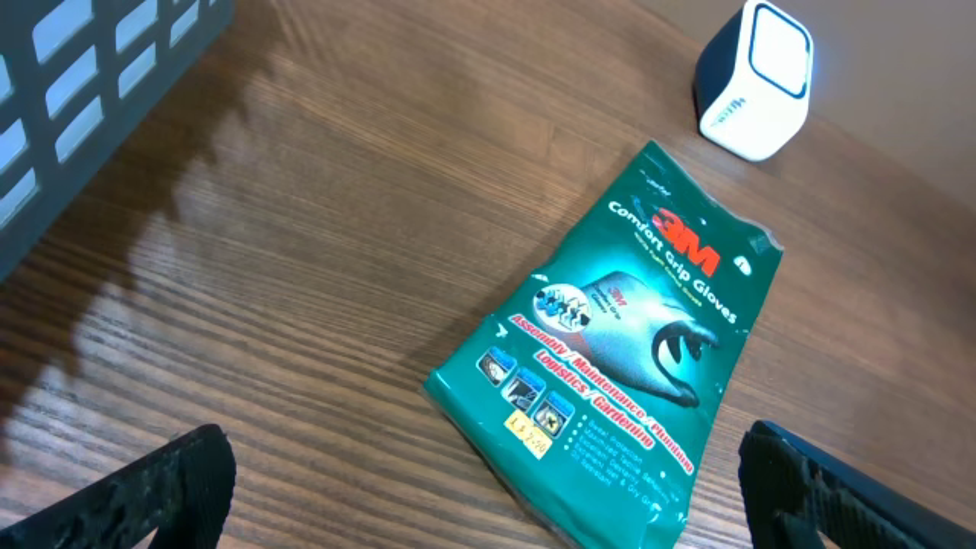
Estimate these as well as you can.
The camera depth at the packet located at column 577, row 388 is 235 mm.
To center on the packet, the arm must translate right.
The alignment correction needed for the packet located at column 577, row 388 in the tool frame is 42 mm to the right and 79 mm down.
